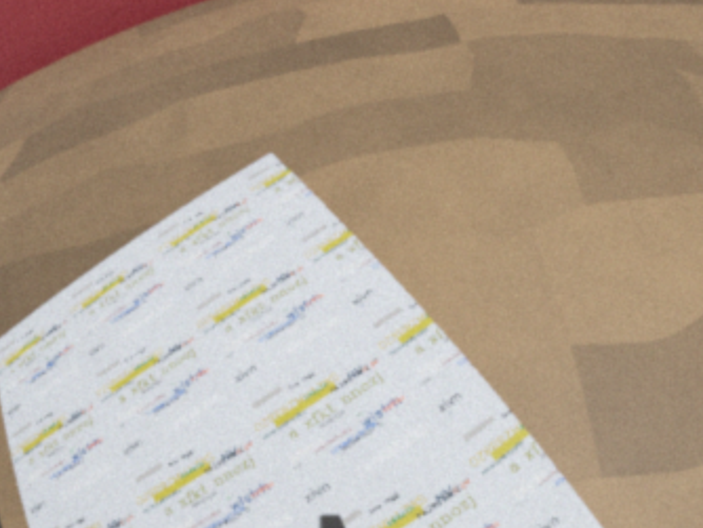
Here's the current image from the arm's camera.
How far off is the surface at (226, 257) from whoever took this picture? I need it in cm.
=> Looks like 24.7 centimeters.
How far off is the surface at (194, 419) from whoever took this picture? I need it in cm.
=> Looks like 19.7 centimeters.
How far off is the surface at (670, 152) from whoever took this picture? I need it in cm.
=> Looks like 24.5 centimeters.
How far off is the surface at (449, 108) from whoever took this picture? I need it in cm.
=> Looks like 28.9 centimeters.
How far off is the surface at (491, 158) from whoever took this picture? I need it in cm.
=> Looks like 25.8 centimeters.
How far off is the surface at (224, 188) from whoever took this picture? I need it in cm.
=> Looks like 27.9 centimeters.
